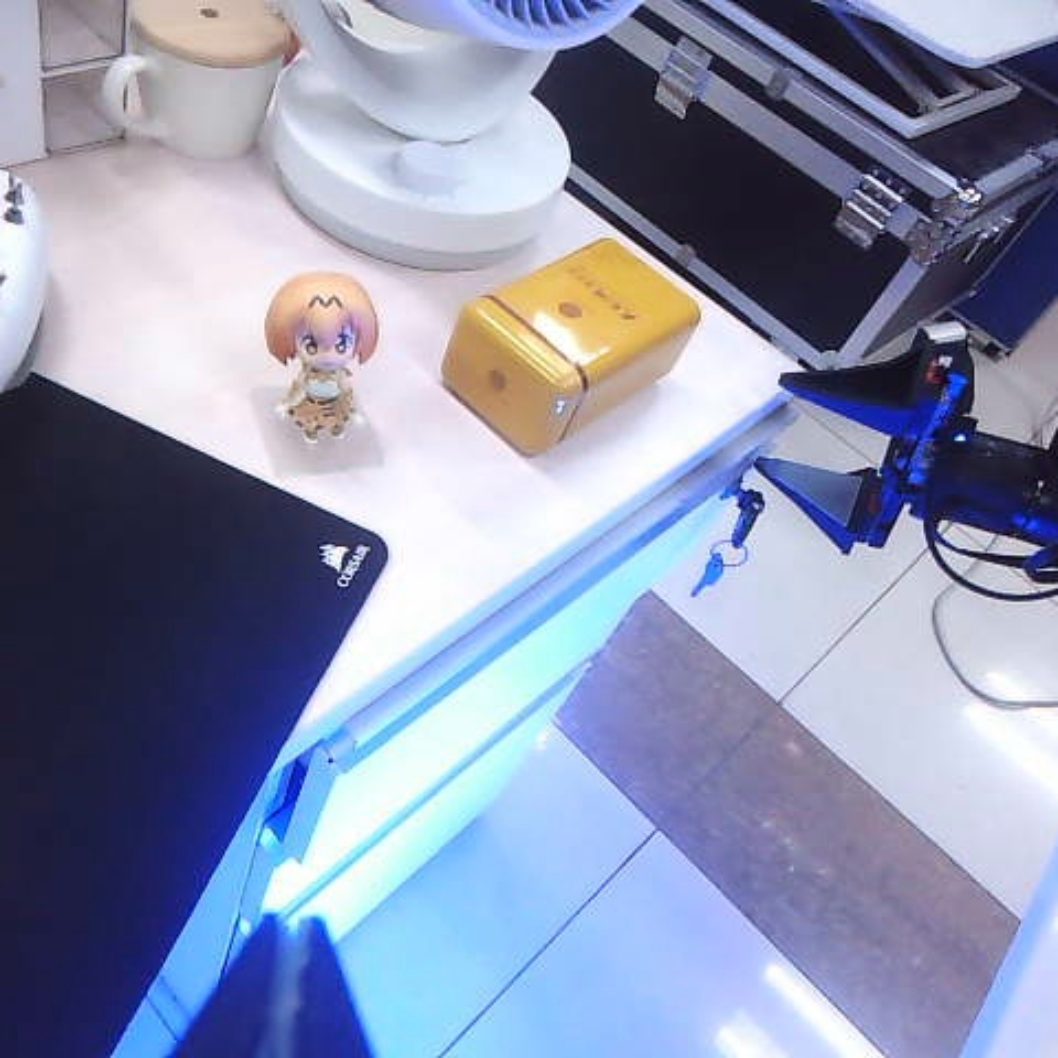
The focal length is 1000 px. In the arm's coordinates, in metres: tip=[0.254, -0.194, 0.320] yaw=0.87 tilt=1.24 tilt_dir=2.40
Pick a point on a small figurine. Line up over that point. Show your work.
Small figurine: pixel (322, 325)
Where the gripper would land: below the image
Gap right in the image ≈ -0.001 m
Gap up in the image ≈ 0.355 m
Image right, in the arm's axes = (cos(yaw), sin(yaw)) = (cos(0.87), sin(0.87)) = (0.645, 0.764)
Image up, in the arm's axes = (-sin(yaw), cos(yaw)) = (-0.764, 0.645)
Move = gap right · image right + gap up · image up = -0.001 · (0.645, 0.764) + 0.355 · (-0.764, 0.645) = (-0.272, 0.228) m
Goal = tip + move = (0.254, -0.194) + (-0.272, 0.228) = (-0.018, 0.034) m
Length of the move = √((-0.272)² + 0.228²) = 0.355 m
Lined up before moving (within 0.02 m)? 0.355 ≥ 0.02, so no
